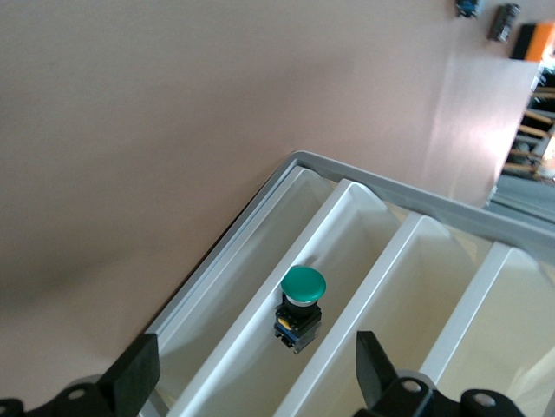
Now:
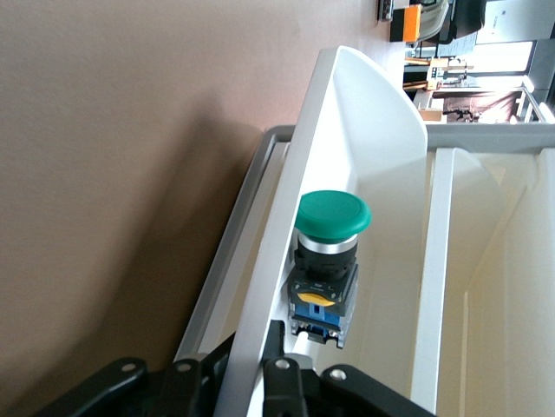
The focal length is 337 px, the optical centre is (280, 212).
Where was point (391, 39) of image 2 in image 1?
[513, 55]
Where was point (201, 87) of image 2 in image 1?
[231, 122]
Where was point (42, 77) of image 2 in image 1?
[112, 124]
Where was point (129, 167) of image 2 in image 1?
[160, 175]
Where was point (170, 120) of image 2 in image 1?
[198, 146]
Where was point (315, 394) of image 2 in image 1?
on the gripper
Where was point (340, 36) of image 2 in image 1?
[416, 64]
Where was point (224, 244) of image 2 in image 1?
[228, 234]
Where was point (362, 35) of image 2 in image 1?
[456, 58]
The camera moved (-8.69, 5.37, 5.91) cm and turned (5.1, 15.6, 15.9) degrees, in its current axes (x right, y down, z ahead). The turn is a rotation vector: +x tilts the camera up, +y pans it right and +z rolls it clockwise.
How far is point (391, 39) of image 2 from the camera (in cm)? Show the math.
Same point in image 1: (513, 55)
Lens distortion: small
With the camera's turn undone = (513, 55) rotated by (-5.1, -15.6, -15.9) degrees = (353, 68)
Parallax in x = 353 - 391 = -38 px
Pixels from centre = 353 - 280 = 73 px
Depth = (focal length * move right - pixels from centre * move ahead) / parallax = (337 * (-8.69) - 73 * 5.91) / (-38) = (-2928.53 - 431.43) / (-38) = -3359.96 / (-38) = 88.4 cm
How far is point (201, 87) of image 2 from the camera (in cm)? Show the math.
Same point in image 1: (231, 122)
Lens distortion: small
With the camera's turn undone = (231, 122) rotated by (-5.1, -15.6, -15.9) degrees = (113, 178)
Parallax in y = 178 - 87 = 91 px
Pixels from centre = 178 - 212 = -34 px
Depth = (focal length * move down - pixels from centre * move ahead) / parallax = (337 * 5.37 - (-34) * 5.91) / 91 = (1809.69 - (-200.94)) / 91 = 2010.63 / 91 = 22.1 cm
